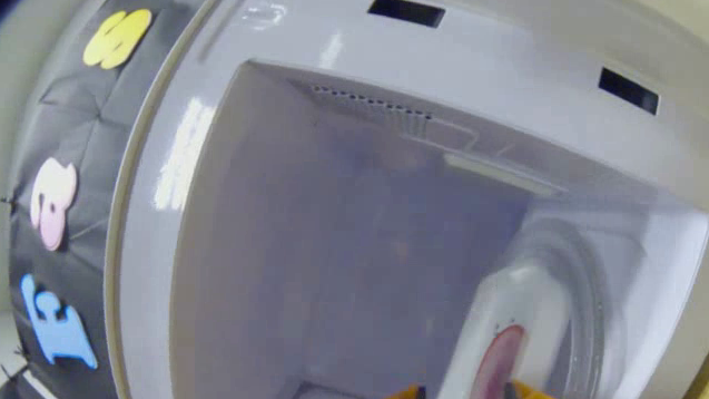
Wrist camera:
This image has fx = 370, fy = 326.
the surface at (226, 202) camera depth (cm) = 13
the surface at (669, 88) camera depth (cm) = 7
the surface at (660, 37) camera depth (cm) = 6
the surface at (642, 327) camera depth (cm) = 10
the surface at (581, 69) camera depth (cm) = 8
the surface at (633, 205) camera depth (cm) = 12
